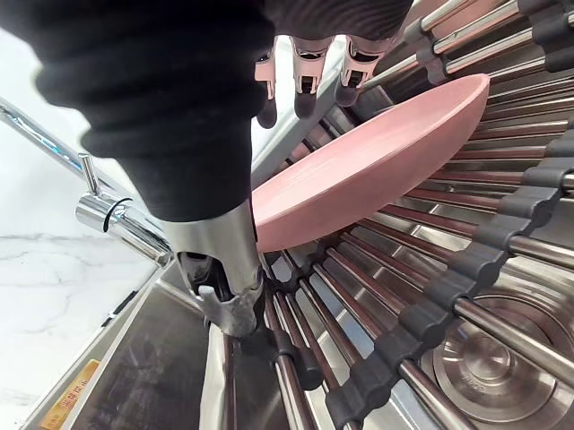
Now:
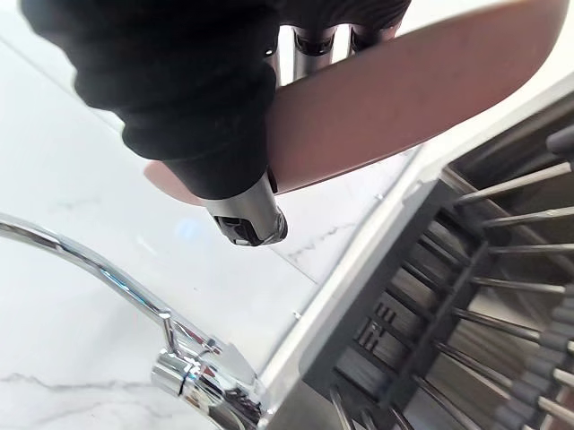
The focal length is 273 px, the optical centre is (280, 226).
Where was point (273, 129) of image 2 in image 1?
moved
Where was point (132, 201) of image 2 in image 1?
hidden
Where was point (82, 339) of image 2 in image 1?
[0, 194]
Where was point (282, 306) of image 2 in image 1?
hidden
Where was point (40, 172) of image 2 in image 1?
out of view
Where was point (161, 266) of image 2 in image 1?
hidden
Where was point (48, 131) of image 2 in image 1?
out of view
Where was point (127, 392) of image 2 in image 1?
[55, 245]
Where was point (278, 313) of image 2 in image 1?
hidden
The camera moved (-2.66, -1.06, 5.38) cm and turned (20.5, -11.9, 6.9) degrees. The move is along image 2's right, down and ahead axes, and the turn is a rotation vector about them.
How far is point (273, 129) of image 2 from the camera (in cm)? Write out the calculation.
In image 1: it moved, so can't triangulate
Estimated depth ≈ 7.6 cm
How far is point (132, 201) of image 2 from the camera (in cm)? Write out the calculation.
In image 1: hidden, so can't triangulate
Estimated depth ≈ 36.8 cm
